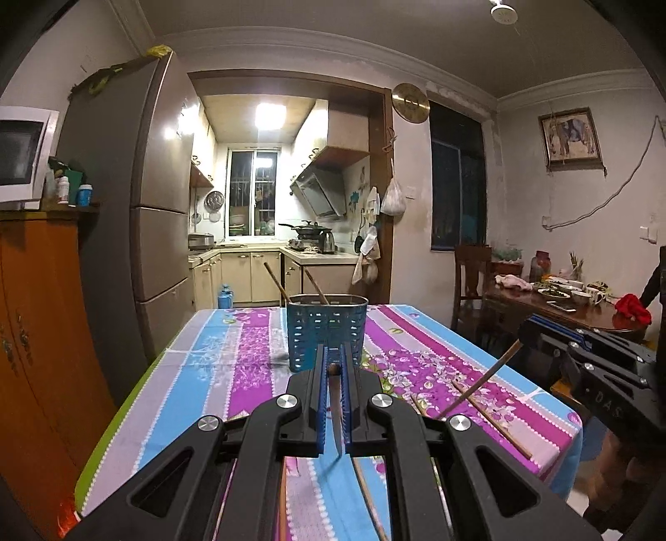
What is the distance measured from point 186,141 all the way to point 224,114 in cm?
166.0

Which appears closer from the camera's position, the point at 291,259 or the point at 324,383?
the point at 324,383

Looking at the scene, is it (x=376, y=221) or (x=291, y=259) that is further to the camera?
(x=291, y=259)

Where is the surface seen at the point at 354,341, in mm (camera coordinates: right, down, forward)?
(43, 110, 477)

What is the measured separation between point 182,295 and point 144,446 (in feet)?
3.508

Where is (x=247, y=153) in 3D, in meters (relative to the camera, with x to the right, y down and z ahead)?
(-1.249, -1.914, 3.290)

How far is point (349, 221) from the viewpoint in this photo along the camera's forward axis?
247.3 cm

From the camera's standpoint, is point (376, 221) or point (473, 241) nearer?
point (376, 221)

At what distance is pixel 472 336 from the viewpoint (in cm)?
176.4

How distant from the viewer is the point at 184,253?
118.9cm

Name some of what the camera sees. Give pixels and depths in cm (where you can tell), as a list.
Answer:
- wooden chopstick (335, 410)
- striped floral tablecloth (233, 375): 45.0 cm
- blue perforated utensil basket (327, 331): 46.3 cm

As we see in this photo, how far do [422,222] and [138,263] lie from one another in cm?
177.8

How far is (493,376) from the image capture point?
0.442 meters

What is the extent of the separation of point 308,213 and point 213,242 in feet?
4.607

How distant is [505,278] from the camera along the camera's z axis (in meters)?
1.275

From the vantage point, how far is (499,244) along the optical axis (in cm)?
202.6

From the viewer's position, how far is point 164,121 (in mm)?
727

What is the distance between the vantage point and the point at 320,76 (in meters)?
1.348
